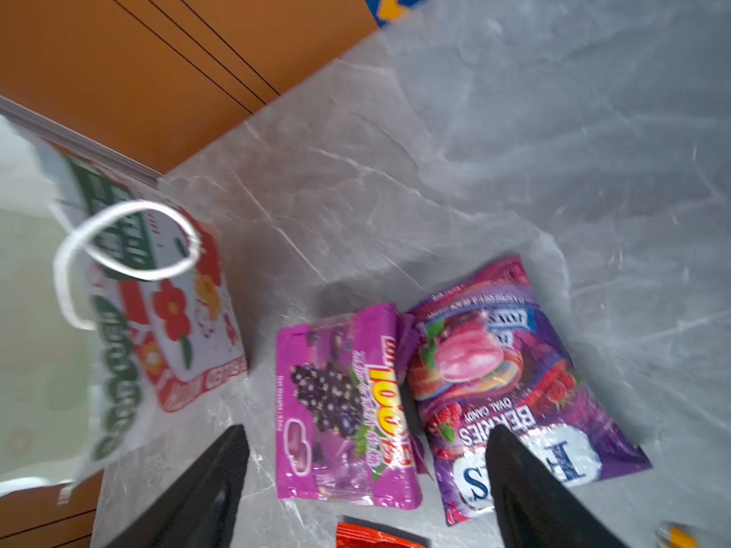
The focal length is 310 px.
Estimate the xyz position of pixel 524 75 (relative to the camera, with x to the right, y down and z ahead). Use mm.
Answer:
(154, -180, 292)

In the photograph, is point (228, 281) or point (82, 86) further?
point (82, 86)

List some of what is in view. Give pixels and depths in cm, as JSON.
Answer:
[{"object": "grape packet", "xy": [345, 408], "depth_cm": 23.7}]

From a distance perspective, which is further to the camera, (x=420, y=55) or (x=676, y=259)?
(x=420, y=55)

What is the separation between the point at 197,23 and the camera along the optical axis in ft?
1.388

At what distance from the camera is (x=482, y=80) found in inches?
12.42

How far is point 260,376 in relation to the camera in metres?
0.393

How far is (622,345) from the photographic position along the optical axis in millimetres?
214

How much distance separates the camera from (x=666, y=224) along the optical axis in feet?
0.701

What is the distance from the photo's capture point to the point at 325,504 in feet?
1.008

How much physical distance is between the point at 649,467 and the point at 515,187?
0.203 metres

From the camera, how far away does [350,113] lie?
1.349 ft

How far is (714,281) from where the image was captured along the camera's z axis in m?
0.195

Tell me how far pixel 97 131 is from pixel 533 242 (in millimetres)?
784

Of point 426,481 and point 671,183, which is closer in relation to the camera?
point 671,183

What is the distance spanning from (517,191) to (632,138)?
0.280 feet

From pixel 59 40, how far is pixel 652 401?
0.779 metres

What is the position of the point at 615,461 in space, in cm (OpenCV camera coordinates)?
(14.7, 10.2, 18.3)
